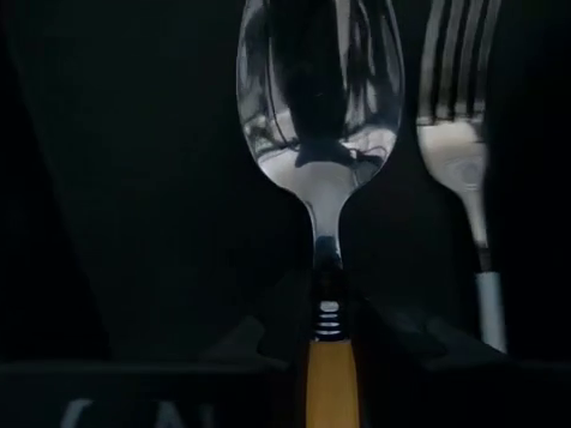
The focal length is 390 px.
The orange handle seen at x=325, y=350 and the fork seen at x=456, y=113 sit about 8 centimeters from each other.
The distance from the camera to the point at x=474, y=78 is 11 centimeters.
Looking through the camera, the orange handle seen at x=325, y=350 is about 10 centimeters away.
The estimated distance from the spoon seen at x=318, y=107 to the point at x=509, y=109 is 6 centimeters.
